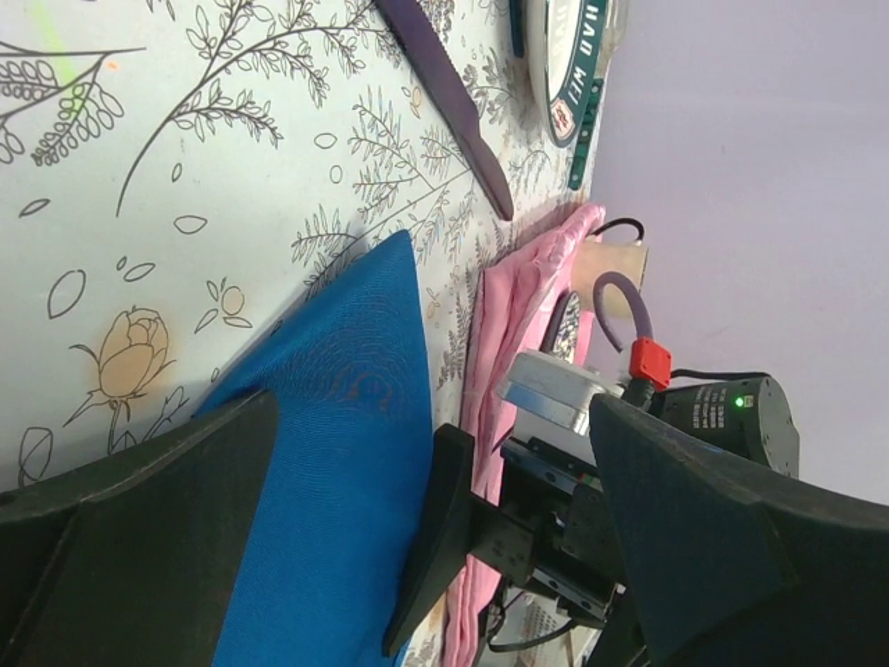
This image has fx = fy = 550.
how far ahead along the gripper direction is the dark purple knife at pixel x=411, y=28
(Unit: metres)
0.118
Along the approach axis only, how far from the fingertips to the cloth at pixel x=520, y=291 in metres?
0.157
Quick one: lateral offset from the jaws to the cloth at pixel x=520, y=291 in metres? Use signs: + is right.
+0.054
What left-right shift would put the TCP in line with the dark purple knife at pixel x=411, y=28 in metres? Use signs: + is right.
-0.007
